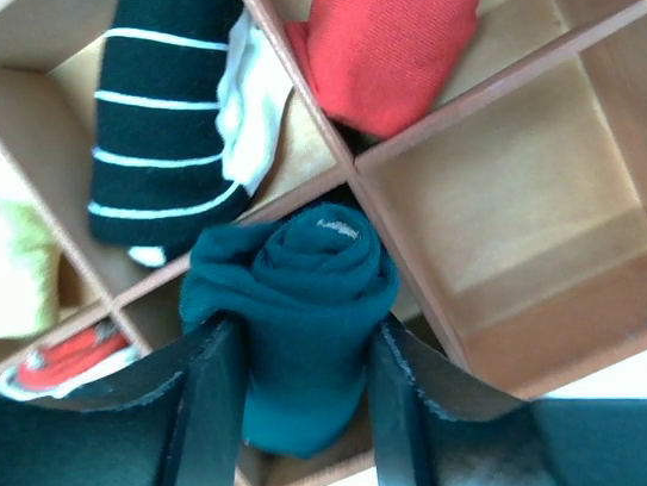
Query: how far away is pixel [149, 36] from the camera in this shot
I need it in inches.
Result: 4.8 in or so.
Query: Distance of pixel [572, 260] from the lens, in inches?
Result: Roughly 6.8 in from the viewpoint.
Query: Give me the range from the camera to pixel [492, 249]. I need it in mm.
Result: About 175 mm from the camera.
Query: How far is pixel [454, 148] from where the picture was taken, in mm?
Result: Approximately 166 mm.
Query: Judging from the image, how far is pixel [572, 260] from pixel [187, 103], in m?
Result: Around 0.146 m.
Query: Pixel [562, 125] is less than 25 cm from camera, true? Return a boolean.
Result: True
